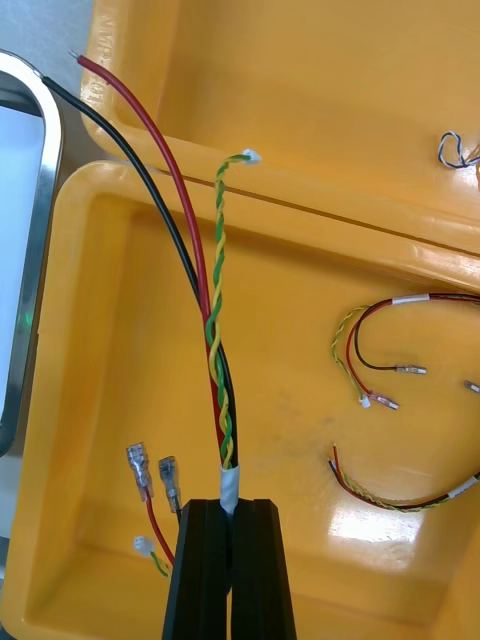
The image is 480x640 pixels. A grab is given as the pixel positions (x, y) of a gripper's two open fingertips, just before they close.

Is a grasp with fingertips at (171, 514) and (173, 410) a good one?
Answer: Yes

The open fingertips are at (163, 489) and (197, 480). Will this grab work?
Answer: Yes

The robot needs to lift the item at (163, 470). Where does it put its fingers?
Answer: [[154, 464], [198, 464]]

